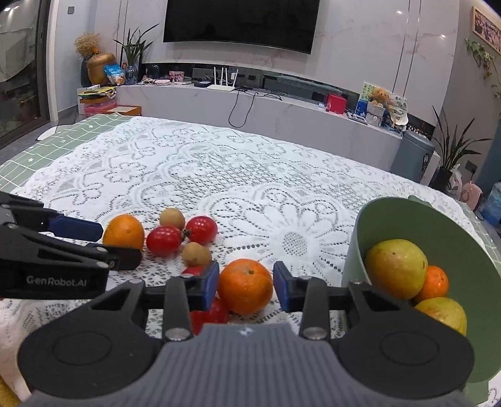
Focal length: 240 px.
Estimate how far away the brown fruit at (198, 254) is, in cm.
20.8
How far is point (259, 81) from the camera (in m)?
1.682
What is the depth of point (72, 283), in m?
0.090
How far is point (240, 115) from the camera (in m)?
1.623
